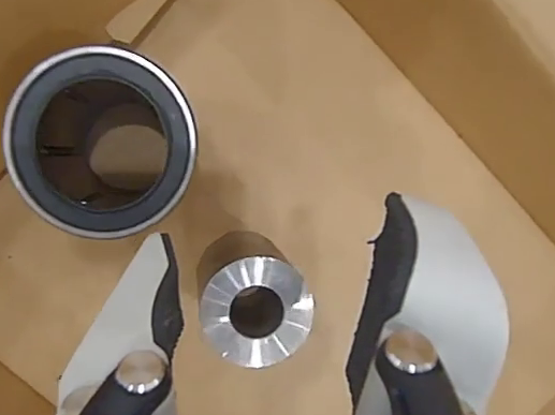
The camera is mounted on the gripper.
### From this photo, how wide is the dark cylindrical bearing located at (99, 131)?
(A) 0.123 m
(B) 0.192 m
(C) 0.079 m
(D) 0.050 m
(D)

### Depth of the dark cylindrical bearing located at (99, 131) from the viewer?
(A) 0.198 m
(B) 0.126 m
(A)

